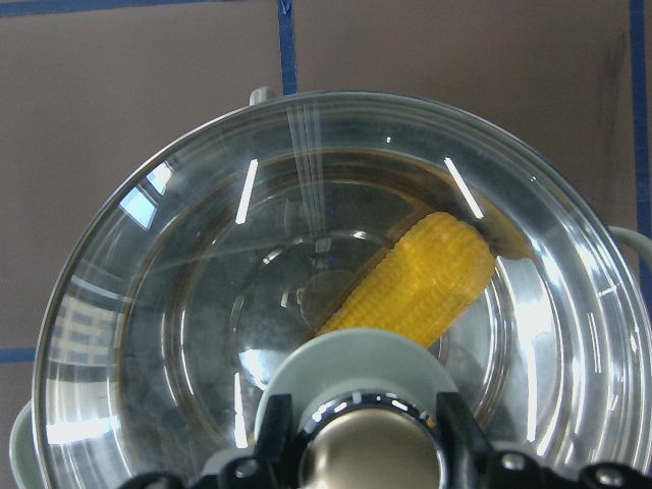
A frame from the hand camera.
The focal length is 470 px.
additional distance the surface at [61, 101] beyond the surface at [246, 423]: 5.7 cm
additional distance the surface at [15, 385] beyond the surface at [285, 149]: 11.6 cm
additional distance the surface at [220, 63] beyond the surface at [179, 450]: 8.8 cm
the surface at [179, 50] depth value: 31.8 cm
